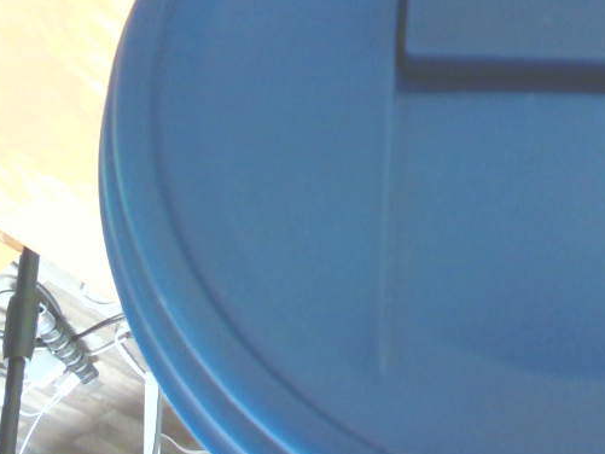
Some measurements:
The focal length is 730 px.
lens-to-spot at pixel 22,231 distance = 436 mm
camera-to-spot at pixel 70,51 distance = 359 mm
depth at the spot at pixel 58,19 = 347 mm
closest to lens, the spot at pixel 75,95 or the spot at pixel 86,216 = the spot at pixel 75,95
the spot at pixel 85,178 depth (from camera) = 414 mm
distance camera to the spot at pixel 68,52 = 359 mm
the spot at pixel 86,216–the spot at pixel 75,95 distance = 84 mm
est. distance the spot at pixel 85,178 to the spot at pixel 68,52 = 79 mm
